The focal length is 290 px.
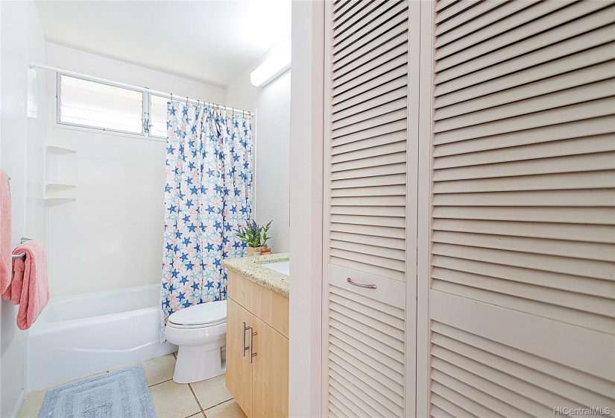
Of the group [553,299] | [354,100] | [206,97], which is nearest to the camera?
[553,299]

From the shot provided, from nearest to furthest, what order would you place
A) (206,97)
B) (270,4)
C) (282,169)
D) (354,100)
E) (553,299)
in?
1. (553,299)
2. (354,100)
3. (270,4)
4. (282,169)
5. (206,97)

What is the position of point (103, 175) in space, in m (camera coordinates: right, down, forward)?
(-1.96, -0.32, 2.79)

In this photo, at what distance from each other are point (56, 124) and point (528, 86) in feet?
11.1

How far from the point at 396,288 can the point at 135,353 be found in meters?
2.35

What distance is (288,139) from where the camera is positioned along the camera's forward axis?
2.39m

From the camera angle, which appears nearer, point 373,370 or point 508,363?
point 508,363

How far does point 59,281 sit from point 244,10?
2761 mm

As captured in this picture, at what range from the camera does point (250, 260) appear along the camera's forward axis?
1871 millimetres

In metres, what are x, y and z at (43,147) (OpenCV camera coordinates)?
(-2.09, -0.49, 2.30)

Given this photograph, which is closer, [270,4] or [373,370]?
[373,370]

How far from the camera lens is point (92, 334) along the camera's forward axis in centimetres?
210

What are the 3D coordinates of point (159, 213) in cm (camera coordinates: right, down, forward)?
(-156, 4, 309)

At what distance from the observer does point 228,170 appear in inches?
106

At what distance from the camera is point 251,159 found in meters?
2.84

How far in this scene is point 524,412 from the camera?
555mm

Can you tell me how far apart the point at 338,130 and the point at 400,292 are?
55 centimetres

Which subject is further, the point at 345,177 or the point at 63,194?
the point at 63,194

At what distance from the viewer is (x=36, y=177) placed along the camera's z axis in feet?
6.94

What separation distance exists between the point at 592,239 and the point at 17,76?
8.35 feet

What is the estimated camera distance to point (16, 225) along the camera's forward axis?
167 cm

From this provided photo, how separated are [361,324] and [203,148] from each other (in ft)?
7.20

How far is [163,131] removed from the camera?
3.14 metres
